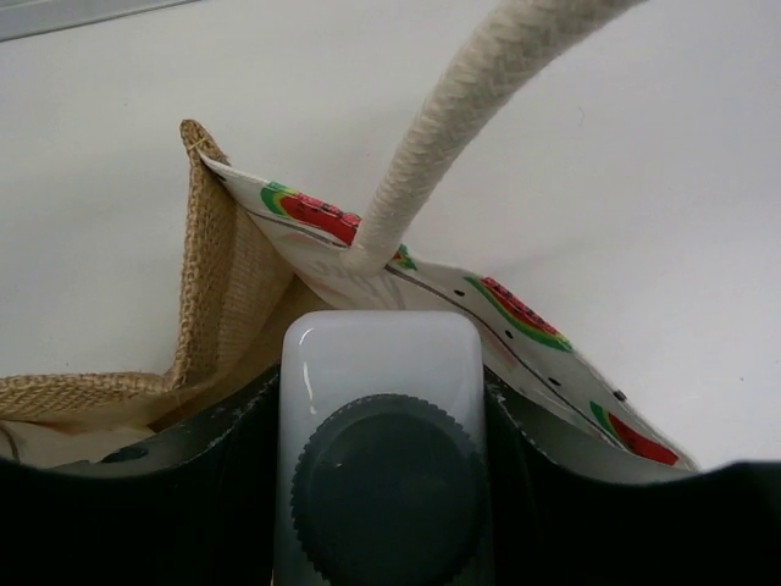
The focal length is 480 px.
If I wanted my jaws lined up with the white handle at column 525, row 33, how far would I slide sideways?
It's 0.8 inches to the right.
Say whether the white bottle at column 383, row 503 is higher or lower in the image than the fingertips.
In the image, the white bottle at column 383, row 503 appears lower than the fingertips.
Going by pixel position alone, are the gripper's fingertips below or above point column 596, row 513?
In the image, the gripper's fingertips are above point column 596, row 513.
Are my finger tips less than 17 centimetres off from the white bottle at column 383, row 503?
yes
